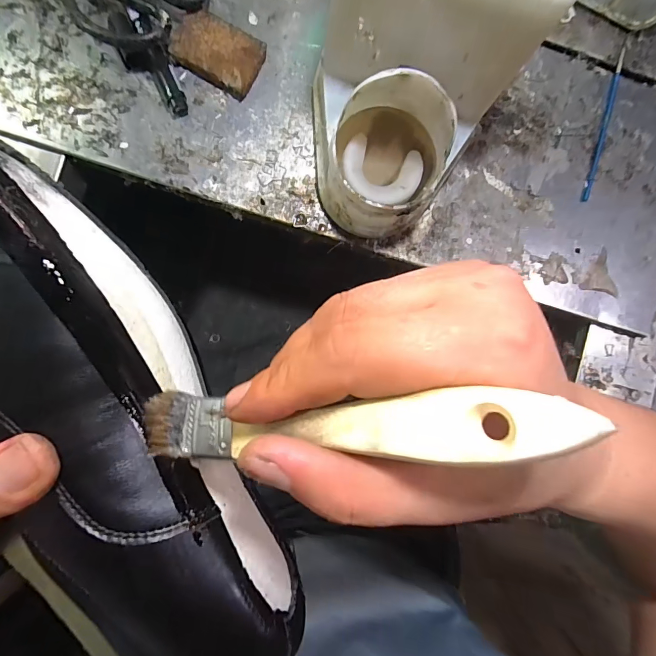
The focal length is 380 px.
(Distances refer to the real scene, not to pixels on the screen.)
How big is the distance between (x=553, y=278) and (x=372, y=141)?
212mm

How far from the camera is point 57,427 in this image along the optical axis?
0.471 ft

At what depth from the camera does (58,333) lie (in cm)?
14.3

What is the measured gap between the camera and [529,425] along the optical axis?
0.084m

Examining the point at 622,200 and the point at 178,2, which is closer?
the point at 178,2

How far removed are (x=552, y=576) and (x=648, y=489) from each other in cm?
78.2

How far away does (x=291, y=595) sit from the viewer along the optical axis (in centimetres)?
18.1

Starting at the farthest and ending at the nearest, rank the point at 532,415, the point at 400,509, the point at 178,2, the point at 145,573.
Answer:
the point at 178,2 → the point at 145,573 → the point at 400,509 → the point at 532,415

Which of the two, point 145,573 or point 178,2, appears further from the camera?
point 178,2

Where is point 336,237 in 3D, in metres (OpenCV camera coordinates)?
(0.008, -0.081, 0.341)

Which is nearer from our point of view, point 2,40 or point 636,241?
point 2,40

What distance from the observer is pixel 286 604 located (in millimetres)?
173

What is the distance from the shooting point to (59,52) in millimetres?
319

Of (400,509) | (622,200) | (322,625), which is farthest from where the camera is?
(622,200)

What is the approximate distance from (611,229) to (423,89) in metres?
0.247

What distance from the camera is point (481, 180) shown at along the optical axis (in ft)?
1.163

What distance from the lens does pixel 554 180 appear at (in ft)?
1.191

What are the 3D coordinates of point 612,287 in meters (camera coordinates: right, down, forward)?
(0.273, -0.039, 0.366)

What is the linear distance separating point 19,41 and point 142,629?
17.08 inches

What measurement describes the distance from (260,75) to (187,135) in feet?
0.273

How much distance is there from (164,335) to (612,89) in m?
0.467

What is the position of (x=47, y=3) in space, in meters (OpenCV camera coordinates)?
(-0.235, -0.272, 0.318)

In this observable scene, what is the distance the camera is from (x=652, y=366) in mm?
376
